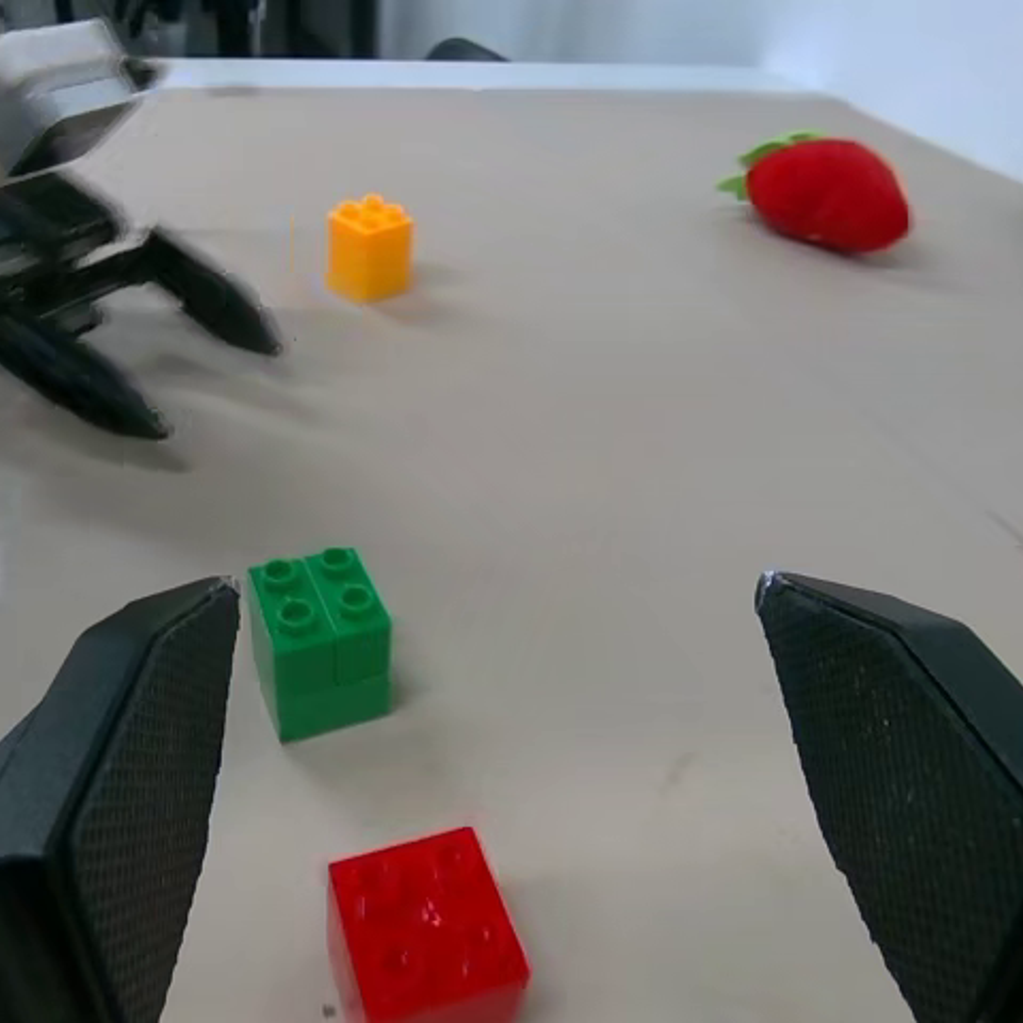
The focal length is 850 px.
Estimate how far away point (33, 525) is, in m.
0.275
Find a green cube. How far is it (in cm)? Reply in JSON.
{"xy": [320, 642], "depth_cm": 20.0}
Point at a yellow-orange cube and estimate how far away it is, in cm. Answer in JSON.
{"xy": [371, 244], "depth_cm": 38.8}
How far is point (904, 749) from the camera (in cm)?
7.3
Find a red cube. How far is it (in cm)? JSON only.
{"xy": [425, 930], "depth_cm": 14.9}
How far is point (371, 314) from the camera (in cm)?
39.8
